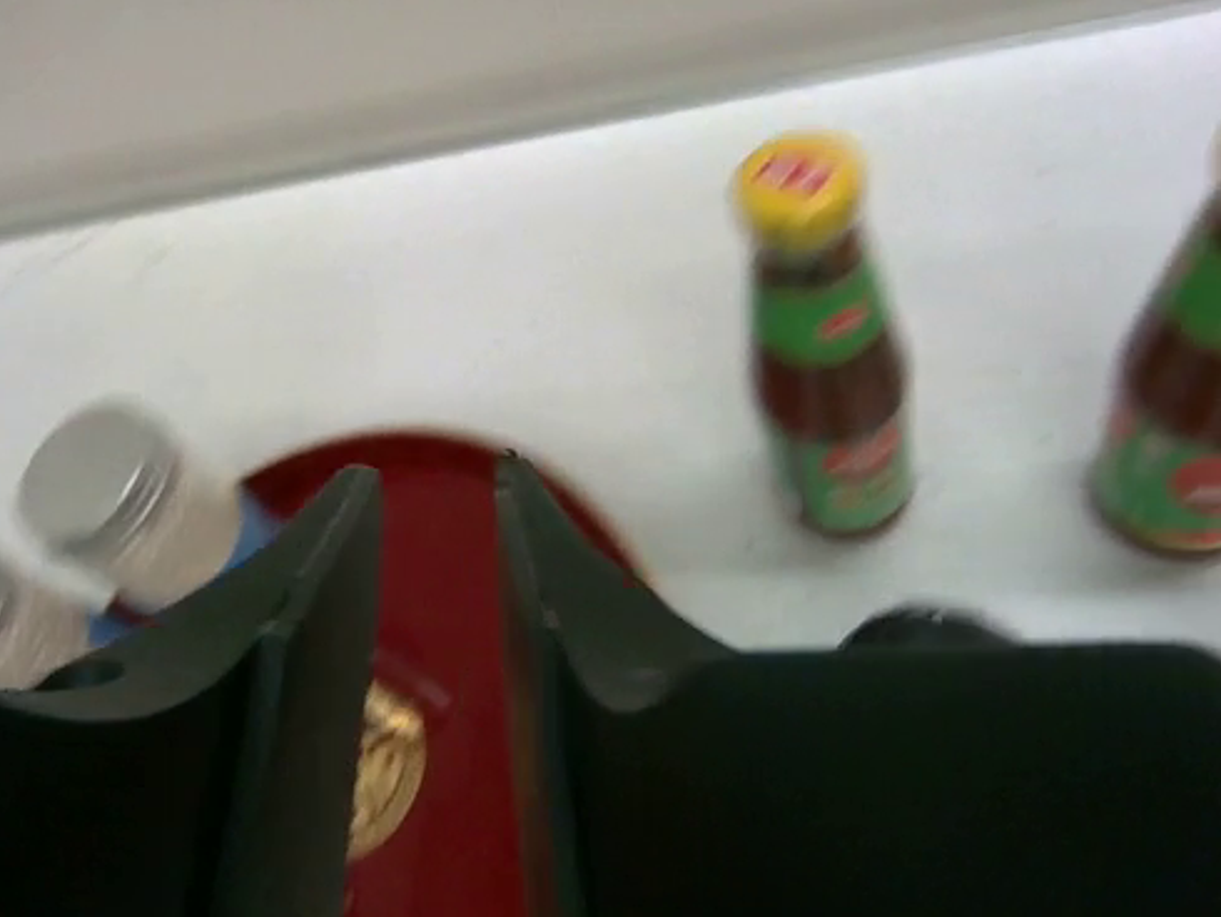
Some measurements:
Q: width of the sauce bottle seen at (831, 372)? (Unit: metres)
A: Best guess: 0.04 metres.
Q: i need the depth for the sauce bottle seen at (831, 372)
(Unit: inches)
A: Around 12 inches.
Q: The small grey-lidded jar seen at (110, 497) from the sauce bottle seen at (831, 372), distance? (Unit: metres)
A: 0.24 metres or so.
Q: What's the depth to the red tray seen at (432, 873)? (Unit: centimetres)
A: Its depth is about 37 centimetres.
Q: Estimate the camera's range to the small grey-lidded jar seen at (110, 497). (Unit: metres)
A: It's about 0.34 metres away.
